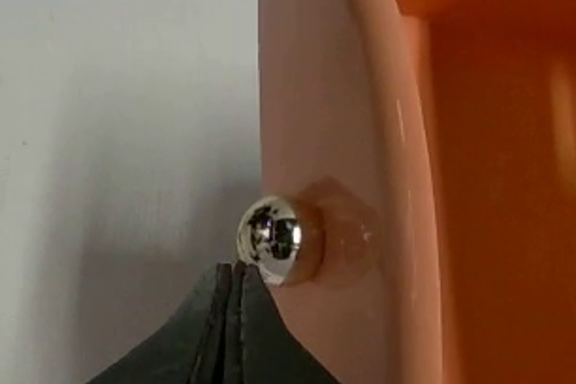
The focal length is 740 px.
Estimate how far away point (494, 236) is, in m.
0.225
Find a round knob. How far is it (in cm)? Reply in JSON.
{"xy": [277, 228], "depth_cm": 17.7}
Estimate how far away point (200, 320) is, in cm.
11.1
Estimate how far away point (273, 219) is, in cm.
17.8
